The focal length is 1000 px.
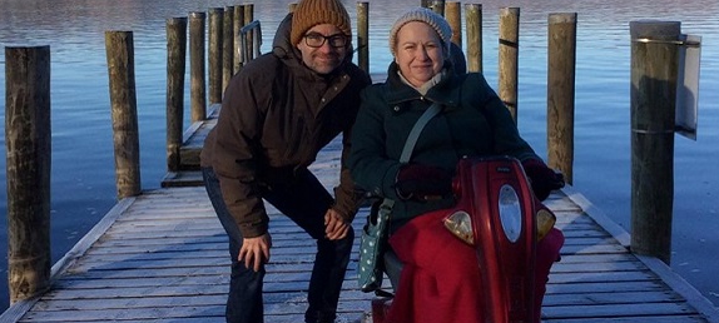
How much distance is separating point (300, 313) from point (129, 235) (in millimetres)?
2300

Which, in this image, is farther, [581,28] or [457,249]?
[581,28]

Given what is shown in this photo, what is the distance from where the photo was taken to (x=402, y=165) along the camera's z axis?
11.4 feet

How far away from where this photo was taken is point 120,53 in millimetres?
8503

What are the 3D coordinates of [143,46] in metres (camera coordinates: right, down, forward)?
(-7.88, -4.18, 36.32)

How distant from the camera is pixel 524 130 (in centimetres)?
1737

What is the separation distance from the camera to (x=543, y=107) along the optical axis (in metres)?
19.8

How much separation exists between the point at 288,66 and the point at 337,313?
71.1 inches

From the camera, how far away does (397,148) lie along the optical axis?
3.72 metres

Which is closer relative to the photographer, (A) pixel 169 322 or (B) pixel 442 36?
(B) pixel 442 36

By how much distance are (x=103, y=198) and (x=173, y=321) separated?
26.3 ft

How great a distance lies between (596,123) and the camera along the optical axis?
700 inches

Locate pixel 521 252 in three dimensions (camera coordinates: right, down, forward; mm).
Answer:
(508, 284, 3120)

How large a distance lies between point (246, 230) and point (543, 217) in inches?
52.0

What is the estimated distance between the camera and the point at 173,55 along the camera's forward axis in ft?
35.1

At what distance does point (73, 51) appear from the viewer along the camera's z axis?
1358 inches

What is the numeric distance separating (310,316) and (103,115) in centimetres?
1637

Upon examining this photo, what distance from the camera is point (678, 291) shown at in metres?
5.43

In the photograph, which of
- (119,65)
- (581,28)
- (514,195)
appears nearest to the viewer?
(514,195)

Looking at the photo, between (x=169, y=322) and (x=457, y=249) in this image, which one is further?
(x=169, y=322)

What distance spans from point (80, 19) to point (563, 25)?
54.4 meters

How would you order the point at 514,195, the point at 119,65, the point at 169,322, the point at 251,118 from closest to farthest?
the point at 514,195 < the point at 251,118 < the point at 169,322 < the point at 119,65

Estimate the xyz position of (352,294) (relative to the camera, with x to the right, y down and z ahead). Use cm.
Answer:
(-4, 76, 564)
